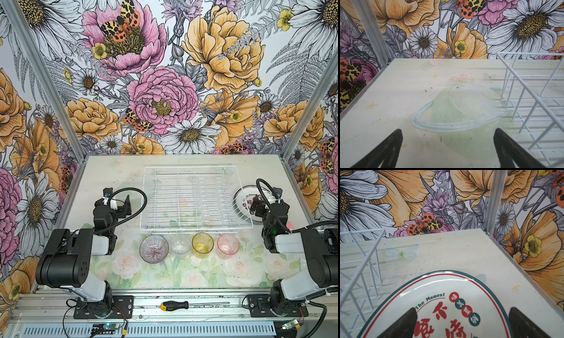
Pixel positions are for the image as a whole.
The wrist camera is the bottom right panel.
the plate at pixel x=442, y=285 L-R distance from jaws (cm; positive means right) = -4.0
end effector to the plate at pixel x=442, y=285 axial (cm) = 8.5
